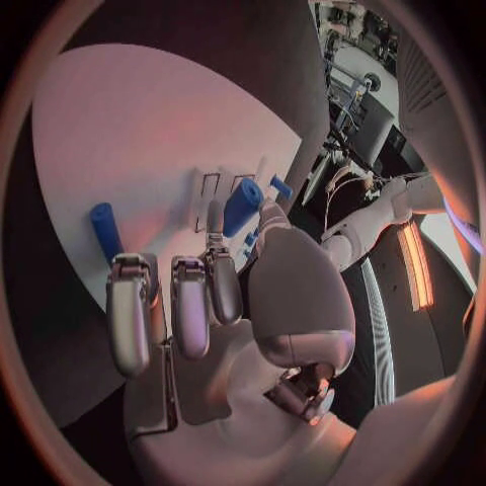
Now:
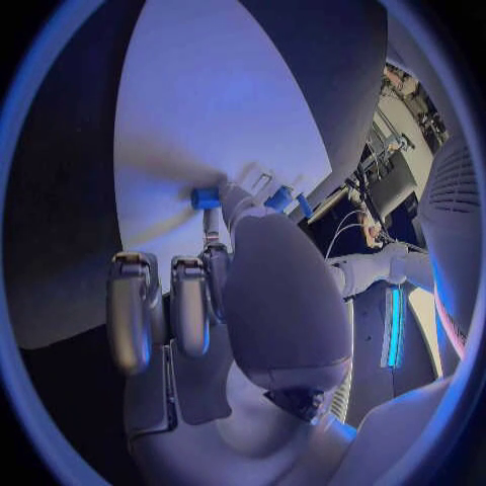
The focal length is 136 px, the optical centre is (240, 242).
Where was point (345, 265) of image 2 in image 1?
[346, 229]
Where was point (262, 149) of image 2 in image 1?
[198, 150]
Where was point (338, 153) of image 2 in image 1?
[300, 119]
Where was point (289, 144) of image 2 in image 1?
[228, 131]
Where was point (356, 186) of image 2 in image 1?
[337, 147]
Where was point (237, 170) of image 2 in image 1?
[179, 184]
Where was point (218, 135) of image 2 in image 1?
[139, 161]
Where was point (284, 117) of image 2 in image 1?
[206, 107]
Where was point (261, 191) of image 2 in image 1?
[216, 193]
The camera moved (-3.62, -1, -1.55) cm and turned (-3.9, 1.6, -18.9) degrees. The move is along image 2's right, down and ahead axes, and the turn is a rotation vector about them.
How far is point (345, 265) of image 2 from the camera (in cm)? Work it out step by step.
Match in image 1: (346, 229)
Lens distortion: too large to triangulate
Depth ≈ 34.8 cm
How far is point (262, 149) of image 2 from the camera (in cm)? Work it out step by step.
Match in image 1: (198, 150)
Lens distortion: too large to triangulate
Depth ≈ 11.4 cm
